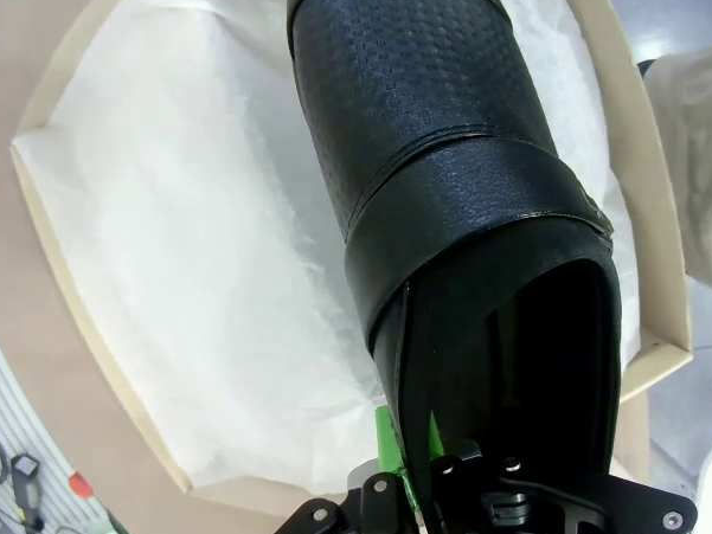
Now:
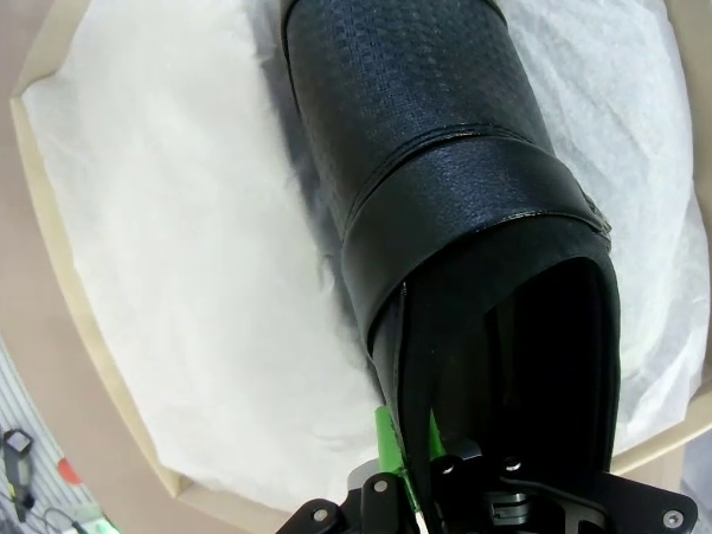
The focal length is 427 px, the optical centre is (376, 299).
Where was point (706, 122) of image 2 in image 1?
[619, 124]
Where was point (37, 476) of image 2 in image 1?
[45, 498]
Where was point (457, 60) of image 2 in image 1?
moved
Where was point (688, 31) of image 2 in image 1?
[599, 46]
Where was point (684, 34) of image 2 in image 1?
[596, 49]
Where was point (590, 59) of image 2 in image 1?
hidden
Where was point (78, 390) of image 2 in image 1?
[89, 404]
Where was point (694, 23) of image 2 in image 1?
[604, 38]
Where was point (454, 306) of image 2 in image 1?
on the gripper
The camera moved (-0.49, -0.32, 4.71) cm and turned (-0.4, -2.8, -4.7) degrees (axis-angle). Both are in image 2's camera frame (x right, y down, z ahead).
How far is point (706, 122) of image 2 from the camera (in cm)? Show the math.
Match in image 1: (619, 124)
Lens distortion: too large to triangulate
Estimated depth ≈ 16.3 cm
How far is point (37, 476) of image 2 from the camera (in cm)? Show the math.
Match in image 1: (45, 498)
Lens distortion: too large to triangulate
Estimated depth ≈ 55.2 cm
